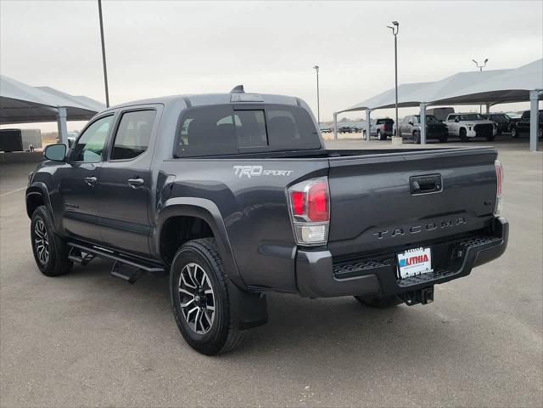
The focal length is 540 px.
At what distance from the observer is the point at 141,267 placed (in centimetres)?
462

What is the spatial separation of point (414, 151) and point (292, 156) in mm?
1475

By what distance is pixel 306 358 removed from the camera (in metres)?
3.86

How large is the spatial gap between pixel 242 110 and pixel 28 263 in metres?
3.94

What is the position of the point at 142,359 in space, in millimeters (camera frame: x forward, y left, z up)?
(3889, 938, -1122)

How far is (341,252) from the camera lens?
323 centimetres

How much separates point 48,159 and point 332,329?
3593 millimetres

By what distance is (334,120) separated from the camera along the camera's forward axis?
55719 mm

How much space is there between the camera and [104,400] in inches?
130

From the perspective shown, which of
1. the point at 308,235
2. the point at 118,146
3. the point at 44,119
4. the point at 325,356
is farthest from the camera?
the point at 44,119

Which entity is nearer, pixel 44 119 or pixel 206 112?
pixel 206 112

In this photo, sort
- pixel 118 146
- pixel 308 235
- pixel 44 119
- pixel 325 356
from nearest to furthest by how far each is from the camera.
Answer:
pixel 308 235
pixel 325 356
pixel 118 146
pixel 44 119

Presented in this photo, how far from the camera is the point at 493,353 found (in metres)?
3.87

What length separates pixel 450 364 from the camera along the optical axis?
371cm

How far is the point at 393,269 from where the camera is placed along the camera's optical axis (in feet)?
11.1

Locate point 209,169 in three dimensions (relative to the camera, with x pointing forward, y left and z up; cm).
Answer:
(379, 44, 24)

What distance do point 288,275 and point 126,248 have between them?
2102 millimetres

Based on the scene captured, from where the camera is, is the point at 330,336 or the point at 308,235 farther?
the point at 330,336

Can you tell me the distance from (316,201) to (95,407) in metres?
1.81

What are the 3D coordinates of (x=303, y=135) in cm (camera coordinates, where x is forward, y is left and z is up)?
(512, -30, 65)

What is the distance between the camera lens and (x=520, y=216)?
9.21 metres

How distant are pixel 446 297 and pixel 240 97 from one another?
2.73 meters

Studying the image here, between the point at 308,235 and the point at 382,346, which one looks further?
the point at 382,346
